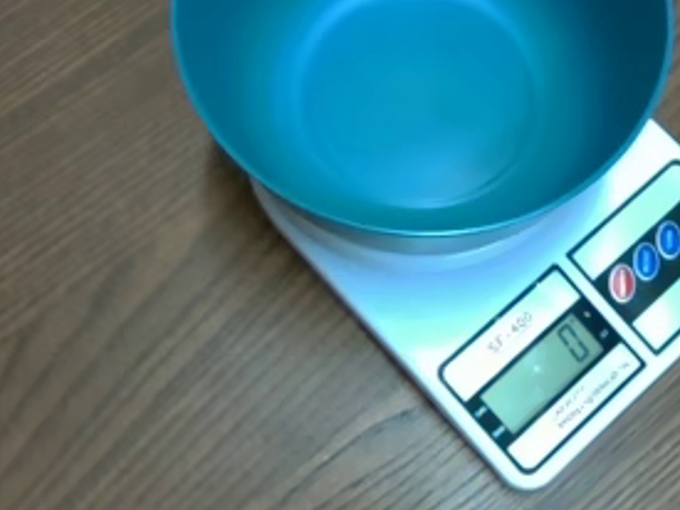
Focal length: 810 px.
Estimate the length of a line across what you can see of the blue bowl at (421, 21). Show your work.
Physical size ≈ 16.1 cm
Opposite edges: (179, 58), (668, 58)
Size in pixels = 668 − 179 = 489 px
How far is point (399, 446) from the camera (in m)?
0.329
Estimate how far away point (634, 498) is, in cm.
32.8
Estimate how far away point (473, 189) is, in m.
0.320
